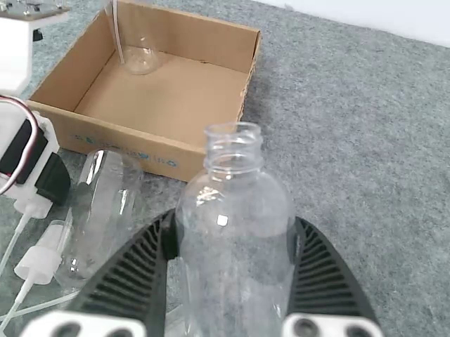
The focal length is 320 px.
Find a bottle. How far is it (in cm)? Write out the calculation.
Location: (235, 210)
Opposite edges: (178, 229), (292, 229)
Apparent span = 292 - 178 = 114 px
Physical span ≈ 4.3 cm
Distance from the camera = focal length × physical span / apparent span = 320 × 4.3 / 114 = 12.1 cm
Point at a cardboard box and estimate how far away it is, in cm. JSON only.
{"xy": [152, 116], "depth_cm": 32.0}
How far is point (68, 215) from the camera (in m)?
0.25
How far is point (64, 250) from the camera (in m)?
0.24
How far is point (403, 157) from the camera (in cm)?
31.9
